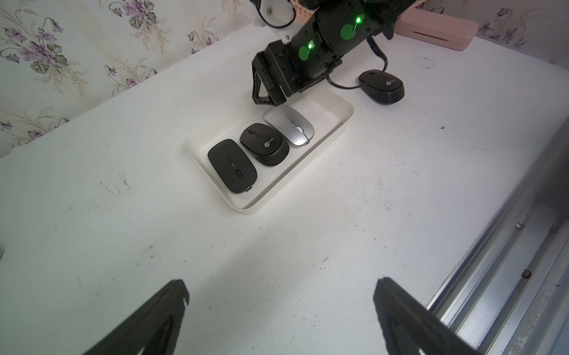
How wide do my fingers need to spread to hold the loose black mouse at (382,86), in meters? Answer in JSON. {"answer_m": 0.059}
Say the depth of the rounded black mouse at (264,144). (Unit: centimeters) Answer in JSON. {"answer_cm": 34.8}
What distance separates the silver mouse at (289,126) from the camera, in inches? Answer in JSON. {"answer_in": 15.1}
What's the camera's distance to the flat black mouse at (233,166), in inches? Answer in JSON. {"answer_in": 13.4}
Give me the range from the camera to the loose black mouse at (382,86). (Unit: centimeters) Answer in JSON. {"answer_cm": 39.0}
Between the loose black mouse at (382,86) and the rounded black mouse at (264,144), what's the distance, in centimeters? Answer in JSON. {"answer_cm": 25.8}
